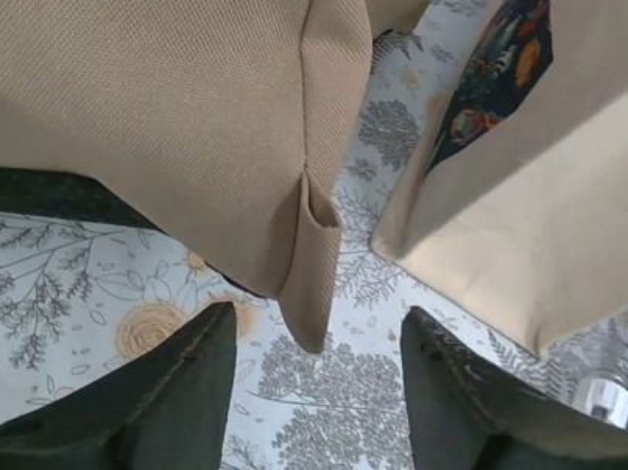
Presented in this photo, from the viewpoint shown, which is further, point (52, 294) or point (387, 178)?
point (387, 178)

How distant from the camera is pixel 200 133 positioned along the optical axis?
142 mm

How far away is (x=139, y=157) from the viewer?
0.473 feet

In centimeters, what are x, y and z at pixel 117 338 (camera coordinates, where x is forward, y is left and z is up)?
(31.4, 10.1, -5.4)

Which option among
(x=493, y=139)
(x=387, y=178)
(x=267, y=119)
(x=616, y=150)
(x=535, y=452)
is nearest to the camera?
(x=535, y=452)

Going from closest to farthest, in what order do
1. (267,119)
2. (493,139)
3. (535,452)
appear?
1. (535,452)
2. (267,119)
3. (493,139)

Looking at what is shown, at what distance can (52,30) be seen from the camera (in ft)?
0.412

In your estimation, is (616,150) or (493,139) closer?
(616,150)

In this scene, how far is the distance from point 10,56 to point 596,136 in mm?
271

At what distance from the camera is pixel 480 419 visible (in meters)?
0.079

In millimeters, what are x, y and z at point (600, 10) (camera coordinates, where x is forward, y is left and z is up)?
(271, -129, 101)

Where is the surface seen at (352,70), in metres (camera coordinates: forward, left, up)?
(0.148, -0.010, 0.040)

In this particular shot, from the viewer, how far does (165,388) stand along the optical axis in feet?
0.302

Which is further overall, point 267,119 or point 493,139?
point 493,139

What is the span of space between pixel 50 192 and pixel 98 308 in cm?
14.1

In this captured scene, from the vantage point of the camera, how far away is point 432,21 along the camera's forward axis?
0.518m

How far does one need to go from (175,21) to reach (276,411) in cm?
24.7

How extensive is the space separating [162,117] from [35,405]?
0.207 meters

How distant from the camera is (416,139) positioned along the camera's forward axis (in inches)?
17.95

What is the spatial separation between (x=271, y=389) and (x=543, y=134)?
19.4cm

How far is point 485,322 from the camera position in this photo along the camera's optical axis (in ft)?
1.344

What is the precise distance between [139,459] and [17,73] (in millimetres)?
93

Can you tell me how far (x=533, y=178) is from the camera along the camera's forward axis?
33.7 centimetres
